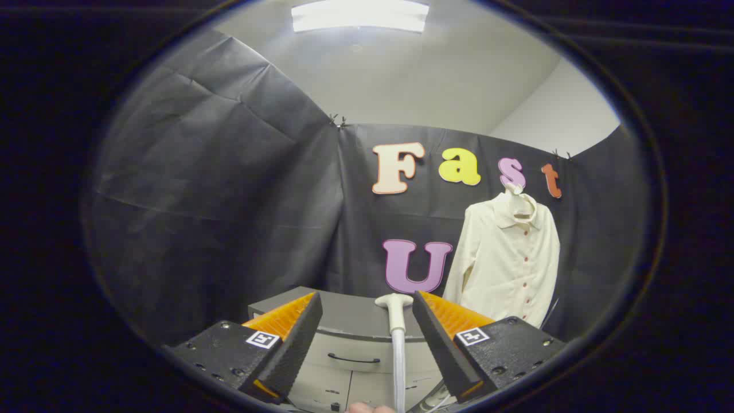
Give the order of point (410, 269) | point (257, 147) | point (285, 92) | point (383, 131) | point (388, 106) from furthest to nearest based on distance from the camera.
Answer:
1. point (388, 106)
2. point (383, 131)
3. point (410, 269)
4. point (285, 92)
5. point (257, 147)

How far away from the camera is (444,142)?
945 millimetres

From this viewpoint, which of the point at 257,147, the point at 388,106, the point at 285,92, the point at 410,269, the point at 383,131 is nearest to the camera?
the point at 257,147

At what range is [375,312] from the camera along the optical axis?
411 millimetres

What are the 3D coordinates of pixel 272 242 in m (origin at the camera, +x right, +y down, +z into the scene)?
(-0.322, 0.106, 0.544)

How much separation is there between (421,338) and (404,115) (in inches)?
102.40

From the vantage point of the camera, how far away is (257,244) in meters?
0.496

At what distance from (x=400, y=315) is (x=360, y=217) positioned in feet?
1.962

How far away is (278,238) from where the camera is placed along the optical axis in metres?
0.569

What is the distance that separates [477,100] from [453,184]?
6.384 ft

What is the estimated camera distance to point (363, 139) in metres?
0.991

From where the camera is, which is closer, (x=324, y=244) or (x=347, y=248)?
(x=324, y=244)

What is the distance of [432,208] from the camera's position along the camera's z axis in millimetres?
835

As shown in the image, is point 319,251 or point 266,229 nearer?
point 266,229

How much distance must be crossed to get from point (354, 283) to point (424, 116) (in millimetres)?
2413

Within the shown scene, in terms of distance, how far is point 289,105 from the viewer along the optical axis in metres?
0.570

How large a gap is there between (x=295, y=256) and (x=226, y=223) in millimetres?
284

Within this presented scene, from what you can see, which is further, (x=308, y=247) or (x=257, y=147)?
(x=308, y=247)

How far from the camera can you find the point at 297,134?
2.126 ft

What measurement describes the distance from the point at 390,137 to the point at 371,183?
35.8 cm

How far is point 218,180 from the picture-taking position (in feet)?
1.167

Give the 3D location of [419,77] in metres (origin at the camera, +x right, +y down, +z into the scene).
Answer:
(0.536, -1.741, 1.499)

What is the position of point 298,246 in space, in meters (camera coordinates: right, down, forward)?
(-0.260, 0.132, 0.626)
